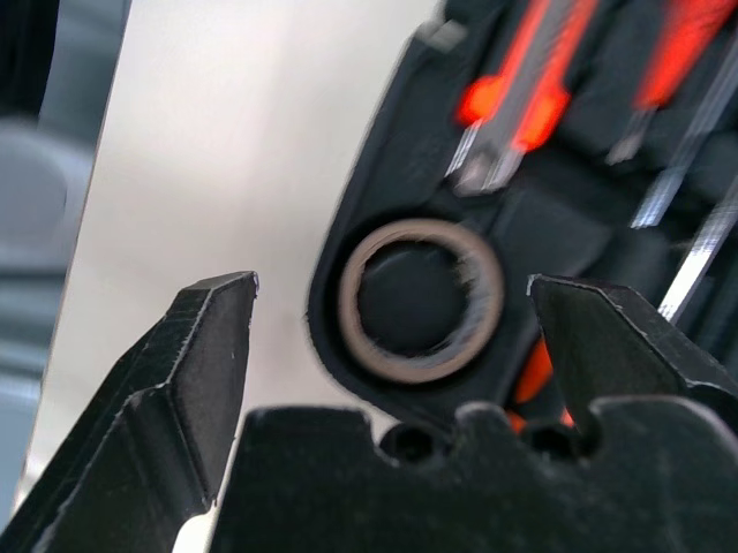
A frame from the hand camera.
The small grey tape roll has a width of 0.046 m.
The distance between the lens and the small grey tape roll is 0.131 m.
